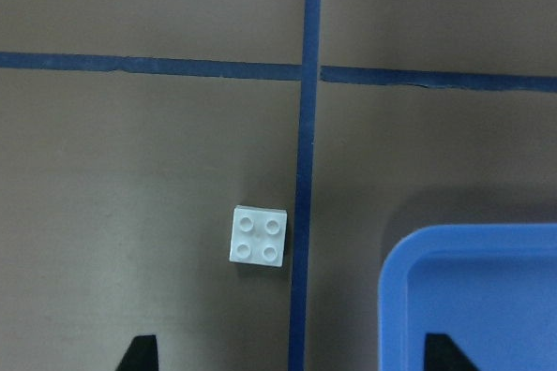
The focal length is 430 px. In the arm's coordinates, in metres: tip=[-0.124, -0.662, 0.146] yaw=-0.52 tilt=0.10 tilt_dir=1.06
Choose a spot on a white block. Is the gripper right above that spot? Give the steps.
White block: pixel (258, 228)
Spot straight below the gripper: (280, 268)
Error right in the image ≈ -0.013 m
Error up in the image ≈ 0.028 m
Image right, in the arm's axes = (cos(yaw), sin(yaw)) = (cos(-0.52), sin(-0.52)) = (0.868, -0.497)
Image up, in the arm's axes = (-sin(yaw), cos(yaw)) = (0.497, 0.868)
Move = error right × image right + error up × image up = -0.013 × (0.868, -0.497) + 0.028 × (0.497, 0.868) = (0.003, 0.031) m
New position = tip + move = (-0.124, -0.662) + (0.003, 0.031) = (-0.121, -0.631) m
Distance to move = √(0.003² + 0.031²) = 0.031 m
Lined up (within 0.02 m)? 0.031 ≥ 0.02, so no
